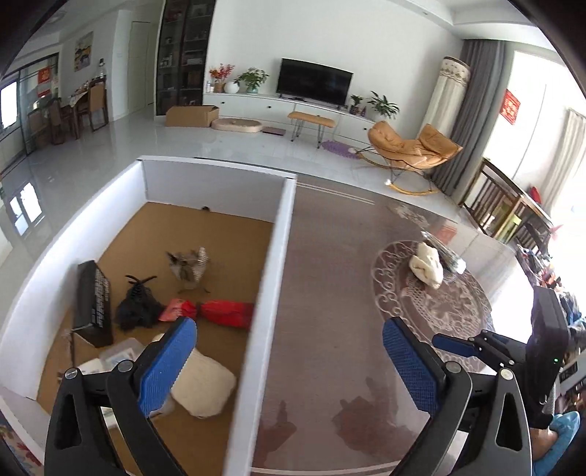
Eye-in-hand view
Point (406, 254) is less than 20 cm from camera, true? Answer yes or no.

no

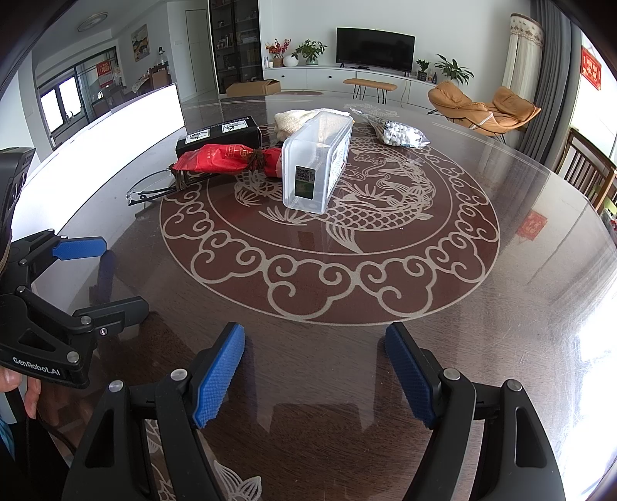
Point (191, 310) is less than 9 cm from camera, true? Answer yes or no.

no

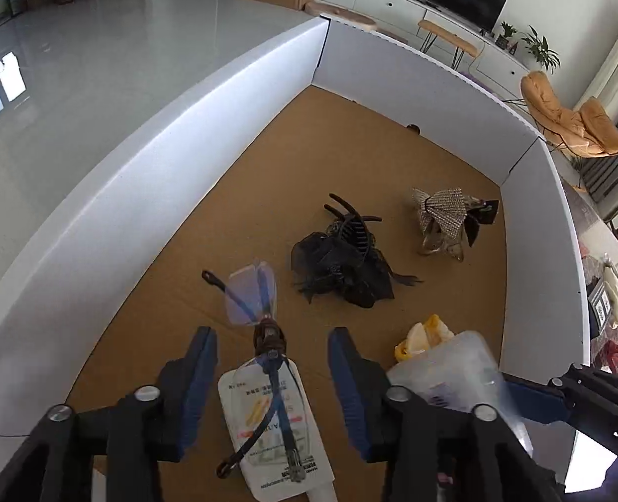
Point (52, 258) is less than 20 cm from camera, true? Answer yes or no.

yes

